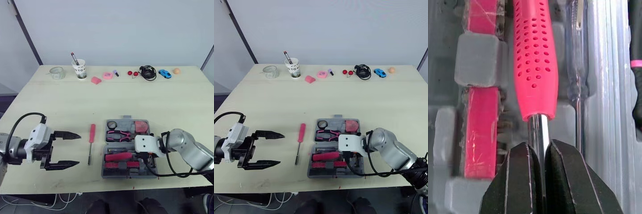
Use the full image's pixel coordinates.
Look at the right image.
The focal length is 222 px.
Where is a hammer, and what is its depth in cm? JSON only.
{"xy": [534, 57], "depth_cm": 10.7}
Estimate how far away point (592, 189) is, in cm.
6.3
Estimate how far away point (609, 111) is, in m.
0.122
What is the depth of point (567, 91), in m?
0.127
